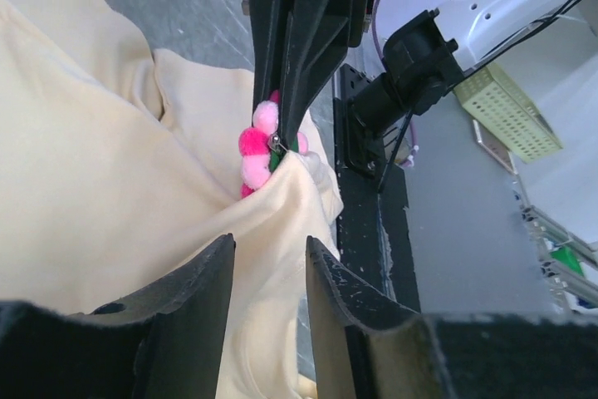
Input: gripper has to go left to reach the cloth at (87, 129)?
Output: Yes.
Input: How far forward along the gripper's pointing direction does the cloth at (87, 129) sit relative to the gripper's fingertips in millimeters?
Output: ~126 millimetres.
